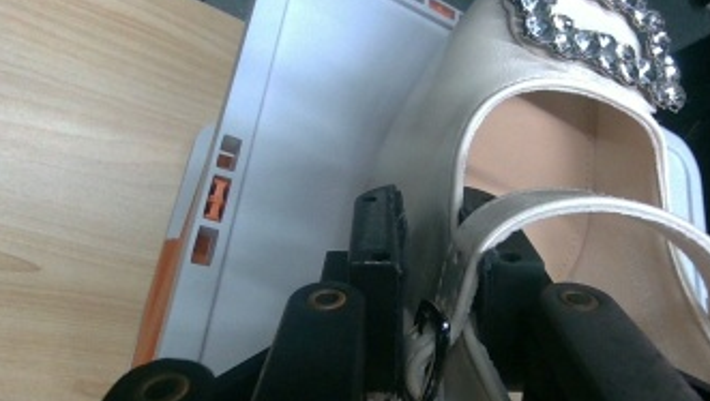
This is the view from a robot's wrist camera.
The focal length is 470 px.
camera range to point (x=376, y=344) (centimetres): 8
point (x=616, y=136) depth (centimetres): 16
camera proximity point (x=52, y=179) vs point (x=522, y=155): point (x=522, y=155)
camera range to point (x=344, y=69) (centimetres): 15
